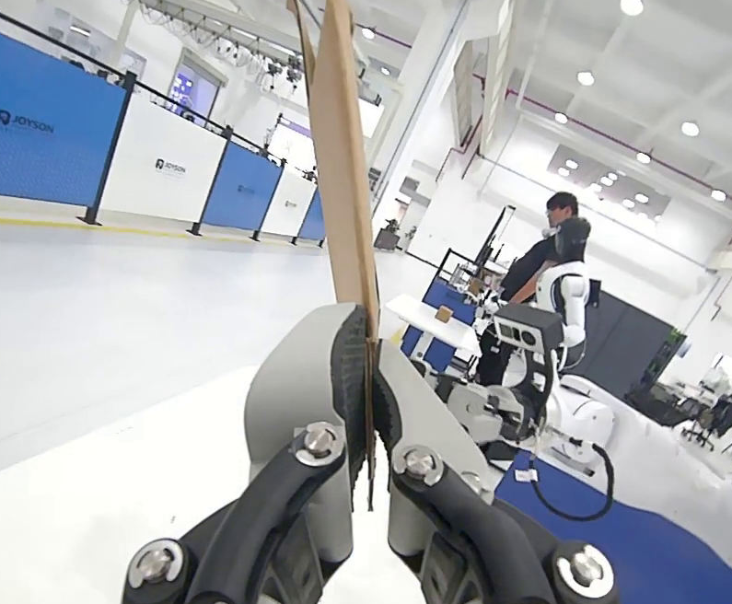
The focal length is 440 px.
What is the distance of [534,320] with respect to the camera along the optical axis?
42.0 centimetres

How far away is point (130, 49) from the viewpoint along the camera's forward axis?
17.537ft

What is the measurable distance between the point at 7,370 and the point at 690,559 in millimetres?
2172

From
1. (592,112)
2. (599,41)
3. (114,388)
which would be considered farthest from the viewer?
(592,112)

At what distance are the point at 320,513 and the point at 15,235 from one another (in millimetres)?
3374

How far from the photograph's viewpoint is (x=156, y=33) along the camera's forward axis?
551.1 cm

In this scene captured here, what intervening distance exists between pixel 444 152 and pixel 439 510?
25.648 ft

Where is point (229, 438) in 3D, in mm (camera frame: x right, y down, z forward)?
(-189, 189, 594)

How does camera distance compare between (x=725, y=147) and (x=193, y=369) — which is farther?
(x=725, y=147)

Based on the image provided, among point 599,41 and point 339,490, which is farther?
point 599,41

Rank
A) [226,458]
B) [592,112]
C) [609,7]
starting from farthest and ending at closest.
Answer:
1. [592,112]
2. [609,7]
3. [226,458]

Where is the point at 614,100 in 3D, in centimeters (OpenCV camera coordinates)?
(336.6, -272.8, 609.7)

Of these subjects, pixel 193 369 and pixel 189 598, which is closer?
pixel 189 598

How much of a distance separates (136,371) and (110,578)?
176.4 cm

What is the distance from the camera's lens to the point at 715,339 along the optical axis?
606.3 cm

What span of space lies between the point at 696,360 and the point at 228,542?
772.1cm

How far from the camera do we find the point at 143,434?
0.53 meters

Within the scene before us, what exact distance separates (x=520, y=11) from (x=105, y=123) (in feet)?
16.52

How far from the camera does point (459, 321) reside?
121.54 inches

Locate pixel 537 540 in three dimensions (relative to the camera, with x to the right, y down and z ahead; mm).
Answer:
(32, 44, 76)

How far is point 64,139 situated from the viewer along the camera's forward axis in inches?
121.06

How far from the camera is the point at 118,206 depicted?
3854mm

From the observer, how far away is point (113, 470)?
449 mm
